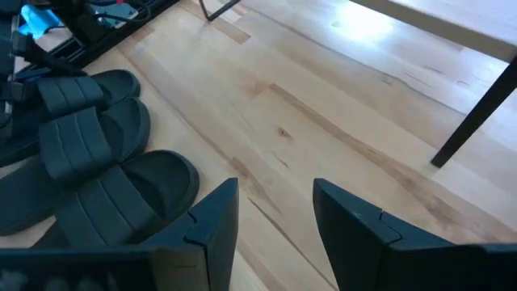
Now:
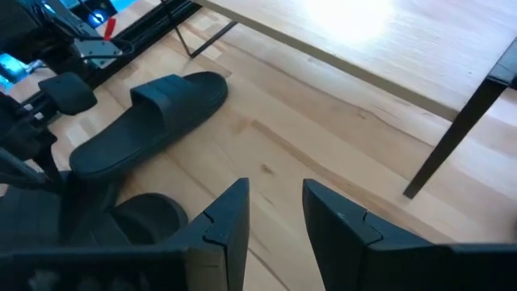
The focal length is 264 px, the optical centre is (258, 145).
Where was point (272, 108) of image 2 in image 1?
[292, 72]
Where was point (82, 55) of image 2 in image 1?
[97, 12]
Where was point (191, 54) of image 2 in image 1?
[208, 17]
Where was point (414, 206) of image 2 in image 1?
[442, 175]
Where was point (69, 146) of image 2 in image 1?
hidden
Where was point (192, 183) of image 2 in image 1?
[204, 143]
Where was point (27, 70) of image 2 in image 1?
[43, 30]
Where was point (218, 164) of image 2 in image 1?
[232, 125]
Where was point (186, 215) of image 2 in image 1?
[196, 173]
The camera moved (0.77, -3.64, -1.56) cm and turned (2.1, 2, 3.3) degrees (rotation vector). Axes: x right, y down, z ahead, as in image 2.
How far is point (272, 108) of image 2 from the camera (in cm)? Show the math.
Same point in image 1: (292, 72)
Lens distortion: small
Without the rotation = (292, 72) rotated by (-2.1, -2, -3.3) degrees = (278, 81)
Disparity in y = 81 - 108 = -27 px
Pixels from centre = 81 - 145 = -64 px
Depth = (focal length * move down - pixels from centre * move ahead) / disparity = (264 * (-3.64) - (-64) * (-1.56)) / (-27) = (-960.96 - 99.84) / (-27) = -1060.8 / (-27) = 39.3 cm
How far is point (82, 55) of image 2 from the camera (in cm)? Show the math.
Same point in image 1: (97, 12)
Lens distortion: small
Without the rotation = (97, 12) rotated by (-2.1, -2, -3.3) degrees = (80, 31)
Disparity in y = 31 - 55 = -24 px
Pixels from centre = 31 - 145 = -114 px
Depth = (focal length * move down - pixels from centre * move ahead) / disparity = (264 * (-3.64) - (-114) * (-1.56)) / (-24) = (-960.96 - 177.84) / (-24) = -1138.8 / (-24) = 47.4 cm
